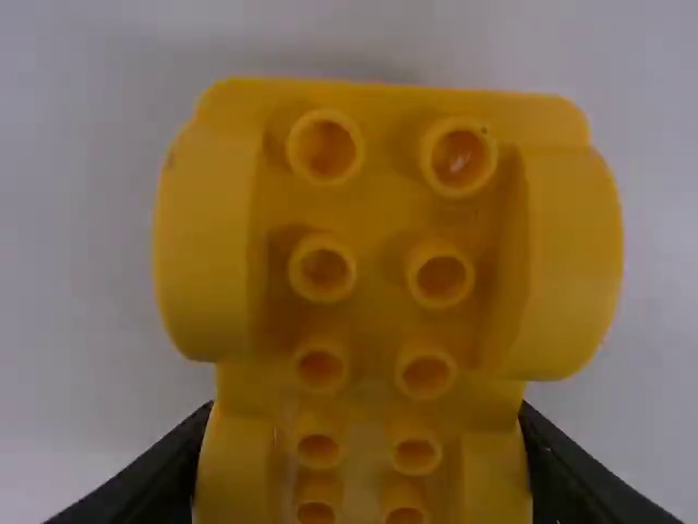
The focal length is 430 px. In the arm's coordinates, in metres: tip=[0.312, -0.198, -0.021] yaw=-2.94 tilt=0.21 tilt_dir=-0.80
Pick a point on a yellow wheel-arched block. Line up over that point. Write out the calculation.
Yellow wheel-arched block: pixel (376, 218)
Spot straight below the gripper: (360, 420)
Error right in the picture ~ 0.005 m
Error up in the picture ~ 0.049 m
Picture right, in the arm's axes = (cos(yaw), sin(yaw)) = (cos(-2.94), sin(-2.94)) = (-0.980, -0.200)
Picture up, in the arm's axes = (-sin(yaw), cos(yaw)) = (0.200, -0.980)
Move = error right * picture right + error up * picture up = 0.005 * (-0.980, -0.200) + 0.049 * (0.200, -0.980) = (0.005, -0.049) m
Target = tip + move = (0.312, -0.198) + (0.005, -0.049) = (0.317, -0.247) m
Length of the move = sqrt(0.005**2 + (-0.049)**2) = 0.049 m
Already lined up (within 0.02 m)? 0.049 >= 0.02, so no
